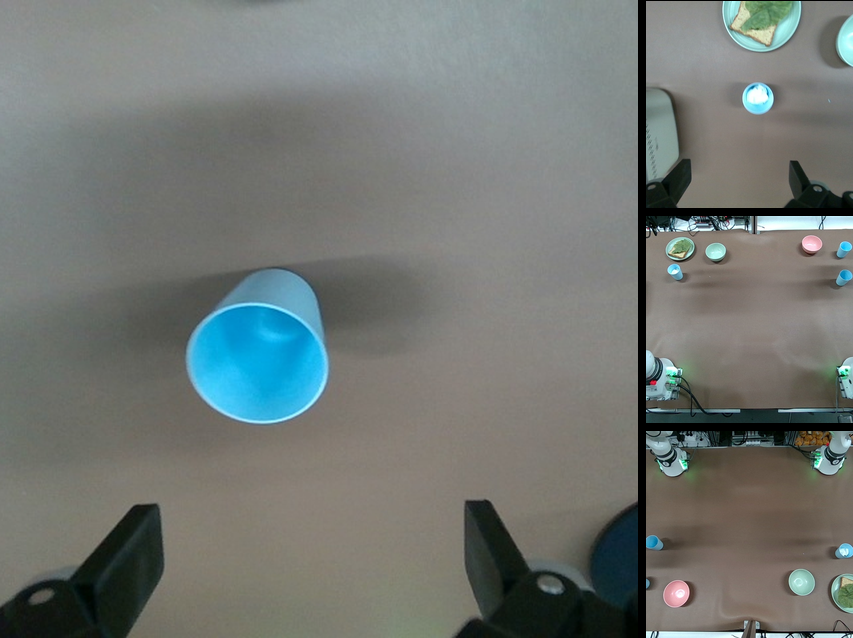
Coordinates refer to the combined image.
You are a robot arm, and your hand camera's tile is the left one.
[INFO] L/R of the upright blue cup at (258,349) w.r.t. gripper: left
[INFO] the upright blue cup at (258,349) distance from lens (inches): 13.7
